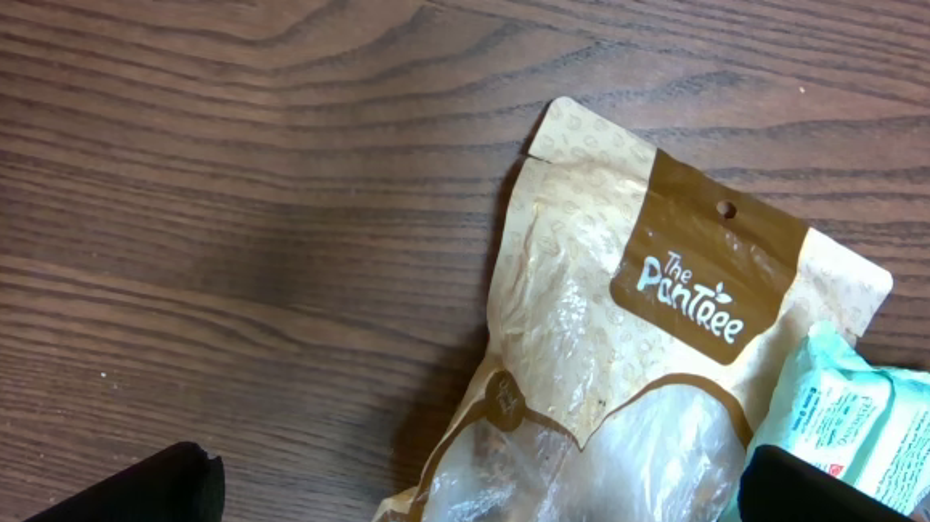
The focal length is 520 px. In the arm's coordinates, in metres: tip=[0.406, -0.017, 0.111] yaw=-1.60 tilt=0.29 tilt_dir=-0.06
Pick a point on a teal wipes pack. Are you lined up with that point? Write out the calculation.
Teal wipes pack: pixel (872, 423)
Going straight down, the gripper lands at: (458, 326)
Error right in the image ≈ 0.146 m
Error up in the image ≈ -0.026 m
Image right, in the arm's axes = (cos(yaw), sin(yaw)) = (cos(-1.60), sin(-1.60)) = (-0.029, -1.000)
Image up, in the arm's axes = (-sin(yaw), cos(yaw)) = (1.000, -0.029)
Move = error right × image right + error up × image up = 0.146 × (-0.029, -1.000) + (-0.026) × (1.000, -0.029) = (-0.030, -0.145) m
Target = tip + move = (0.406, -0.017) + (-0.030, -0.145) = (0.376, -0.162) m
Distance to move = √((-0.030)² + (-0.145)²) = 0.148 m
Lined up (within 0.02 m)? 0.148 ≥ 0.02, so no
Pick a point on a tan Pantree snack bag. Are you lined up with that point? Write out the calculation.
Tan Pantree snack bag: pixel (665, 283)
Going straight down, the gripper lands at: (458, 326)
Error right in the image ≈ 0.072 m
Error up in the image ≈ 0.022 m
Image right, in the arm's axes = (cos(yaw), sin(yaw)) = (cos(-1.60), sin(-1.60)) = (-0.029, -1.000)
Image up, in the arm's axes = (-sin(yaw), cos(yaw)) = (1.000, -0.029)
Move = error right × image right + error up × image up = 0.072 × (-0.029, -1.000) + 0.022 × (1.000, -0.029) = (0.020, -0.073) m
Target = tip + move = (0.406, -0.017) + (0.020, -0.073) = (0.426, -0.090) m
Distance to move = √(0.020² + (-0.073)²) = 0.076 m
Lined up (within 0.02 m)? 0.076 ≥ 0.02, so no
